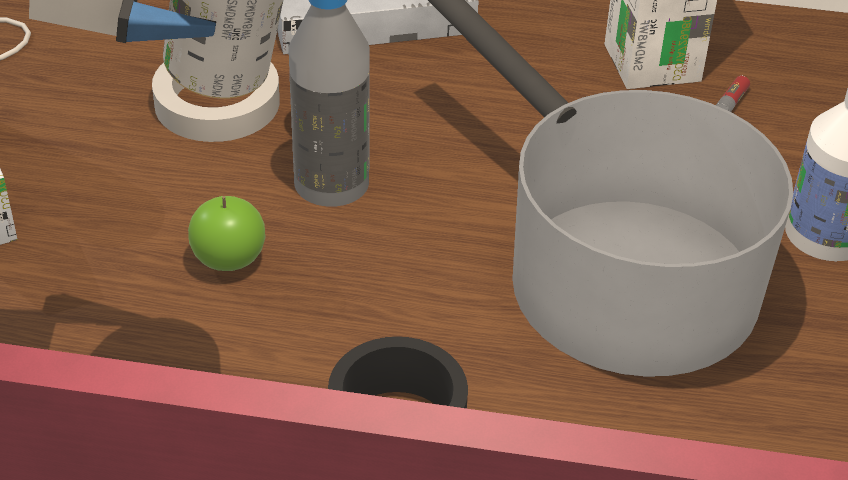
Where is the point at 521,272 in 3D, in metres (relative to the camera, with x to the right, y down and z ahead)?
(0.074, 0.025, 1.115)

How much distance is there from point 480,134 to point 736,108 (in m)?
0.237

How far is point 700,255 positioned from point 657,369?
13.6 cm

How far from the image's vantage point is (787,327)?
3.709 ft

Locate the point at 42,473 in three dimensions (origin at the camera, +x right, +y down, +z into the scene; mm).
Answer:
(-169, 104, 656)

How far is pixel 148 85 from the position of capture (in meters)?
1.332

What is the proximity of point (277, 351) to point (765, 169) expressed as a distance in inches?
15.50

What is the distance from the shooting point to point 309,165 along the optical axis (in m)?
1.194

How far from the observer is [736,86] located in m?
1.331

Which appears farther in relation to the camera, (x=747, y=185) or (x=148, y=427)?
(x=747, y=185)

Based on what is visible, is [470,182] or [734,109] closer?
[470,182]

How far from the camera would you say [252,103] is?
4.192ft

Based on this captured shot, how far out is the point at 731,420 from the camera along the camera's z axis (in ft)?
3.480

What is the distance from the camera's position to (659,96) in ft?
3.788

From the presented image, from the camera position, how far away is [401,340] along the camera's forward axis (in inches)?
41.10

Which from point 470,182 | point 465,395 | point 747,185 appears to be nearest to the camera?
point 465,395

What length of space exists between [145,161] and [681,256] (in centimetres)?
45.5
